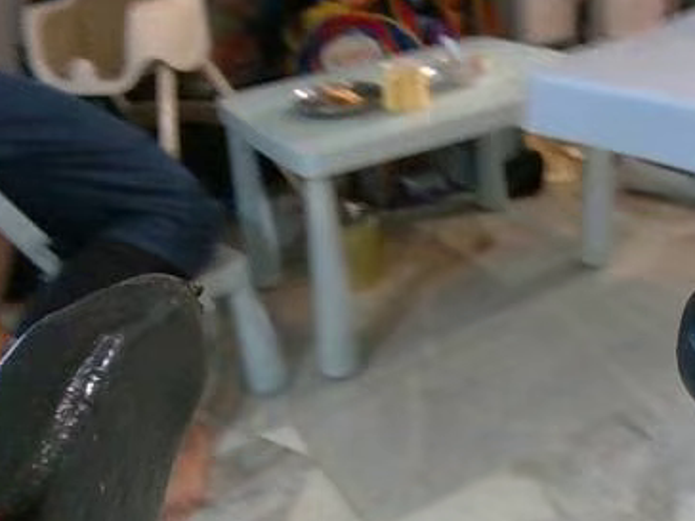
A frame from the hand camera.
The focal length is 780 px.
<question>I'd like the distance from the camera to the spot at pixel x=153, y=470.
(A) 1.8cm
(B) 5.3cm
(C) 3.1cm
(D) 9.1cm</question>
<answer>(D)</answer>
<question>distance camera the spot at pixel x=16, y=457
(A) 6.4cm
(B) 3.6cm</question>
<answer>(A)</answer>
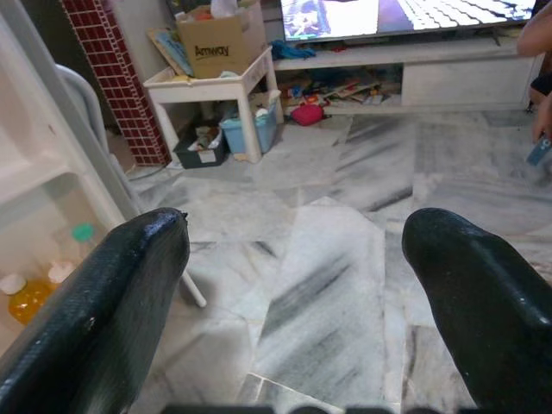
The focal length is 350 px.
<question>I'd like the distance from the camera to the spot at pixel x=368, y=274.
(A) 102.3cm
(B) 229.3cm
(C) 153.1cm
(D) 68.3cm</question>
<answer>(A)</answer>
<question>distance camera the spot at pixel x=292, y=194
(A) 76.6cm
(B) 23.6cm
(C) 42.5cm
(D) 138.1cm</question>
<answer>(D)</answer>
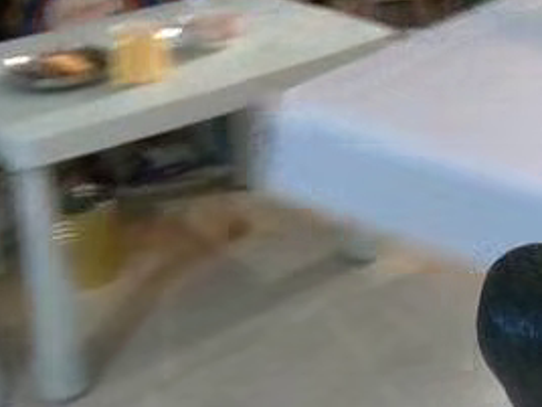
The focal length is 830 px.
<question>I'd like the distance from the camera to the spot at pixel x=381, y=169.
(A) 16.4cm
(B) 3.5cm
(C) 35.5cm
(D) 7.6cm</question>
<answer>(C)</answer>
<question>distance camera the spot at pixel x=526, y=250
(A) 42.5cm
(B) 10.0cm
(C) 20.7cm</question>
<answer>(B)</answer>
